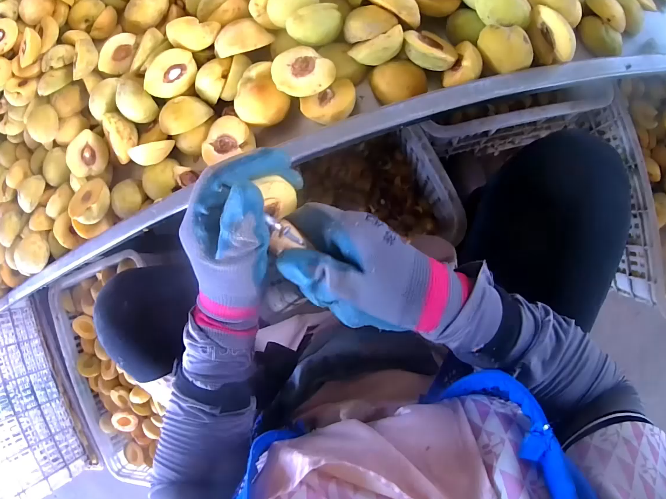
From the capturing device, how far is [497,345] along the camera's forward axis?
24.2 cm

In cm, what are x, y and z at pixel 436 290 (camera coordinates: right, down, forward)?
(6.9, 2.6, 22.9)

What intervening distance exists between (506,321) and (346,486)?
0.163 meters

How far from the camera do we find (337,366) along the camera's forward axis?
14.45 inches

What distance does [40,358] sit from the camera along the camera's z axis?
26.04 inches

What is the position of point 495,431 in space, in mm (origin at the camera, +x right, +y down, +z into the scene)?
(116, 121, 207)

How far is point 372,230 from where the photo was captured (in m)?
0.232

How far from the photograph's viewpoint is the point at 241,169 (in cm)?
23.2

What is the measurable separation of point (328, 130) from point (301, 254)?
0.159m

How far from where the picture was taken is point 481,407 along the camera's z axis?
24.0 cm

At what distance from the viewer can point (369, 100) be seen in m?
0.374

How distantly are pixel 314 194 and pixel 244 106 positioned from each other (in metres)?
0.377

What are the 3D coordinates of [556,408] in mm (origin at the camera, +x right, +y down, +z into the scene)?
(192, 126, 236)

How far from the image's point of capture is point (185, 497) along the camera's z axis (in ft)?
0.802

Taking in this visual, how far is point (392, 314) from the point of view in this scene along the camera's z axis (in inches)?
9.06

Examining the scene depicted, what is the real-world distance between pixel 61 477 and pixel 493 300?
95.3 centimetres
